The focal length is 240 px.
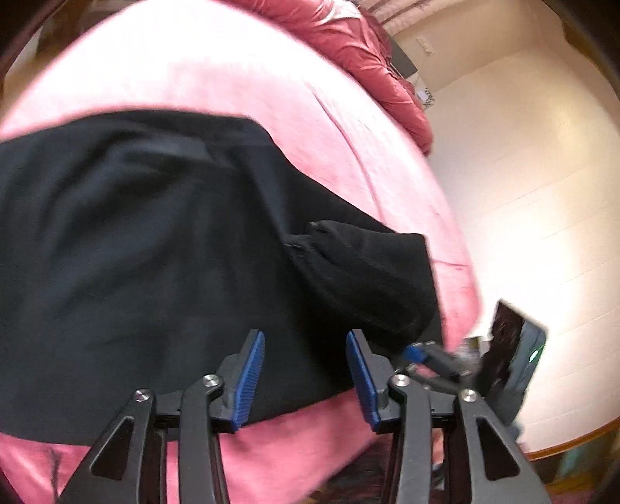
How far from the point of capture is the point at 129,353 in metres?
0.114

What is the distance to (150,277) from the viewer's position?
0.135 meters

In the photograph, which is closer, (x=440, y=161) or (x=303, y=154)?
(x=303, y=154)

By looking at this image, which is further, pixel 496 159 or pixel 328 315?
pixel 496 159

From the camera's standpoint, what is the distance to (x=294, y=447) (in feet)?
0.561

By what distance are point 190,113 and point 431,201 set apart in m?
0.889

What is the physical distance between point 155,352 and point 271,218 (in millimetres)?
150

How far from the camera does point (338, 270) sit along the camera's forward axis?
20.7cm

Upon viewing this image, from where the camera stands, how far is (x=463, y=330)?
2.152 feet

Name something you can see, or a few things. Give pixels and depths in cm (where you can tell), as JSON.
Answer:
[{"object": "pink bed", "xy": [232, 77], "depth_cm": 25.5}, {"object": "black pants", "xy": [147, 247], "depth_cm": 13.7}, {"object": "cream wall", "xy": [522, 193]}]

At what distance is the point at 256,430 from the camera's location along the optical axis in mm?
156

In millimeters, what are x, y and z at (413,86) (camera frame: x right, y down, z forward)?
(936, -1582, 1437)

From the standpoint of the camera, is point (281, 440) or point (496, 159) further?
point (496, 159)

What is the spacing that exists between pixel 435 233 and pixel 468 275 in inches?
21.18

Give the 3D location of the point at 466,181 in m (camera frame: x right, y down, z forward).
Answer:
(1.288, -0.711, 1.487)

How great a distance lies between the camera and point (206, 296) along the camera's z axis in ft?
0.530

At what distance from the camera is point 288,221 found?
0.227 metres

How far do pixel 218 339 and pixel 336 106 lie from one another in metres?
0.559
